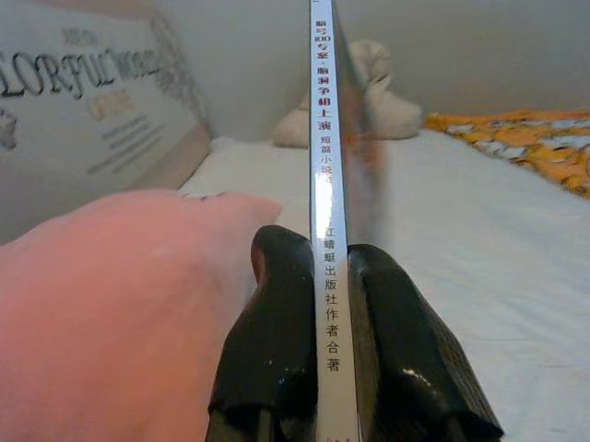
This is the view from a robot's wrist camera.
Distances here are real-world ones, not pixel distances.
The distance of the spot at pixel x=520, y=426 from the spot at pixel x=550, y=360 is about 0.090 metres.
The range from the camera to the spot at pixel x=520, y=426 is 0.297 metres.
The range from the camera to the spot at pixel x=59, y=78 is 0.607 metres.
Seen from the camera, the spot at pixel x=164, y=97 lies at a depth of 1.004 metres.
Of the spot at pixel x=41, y=359 and the spot at pixel x=68, y=45, the shallower in depth is the spot at pixel x=41, y=359.
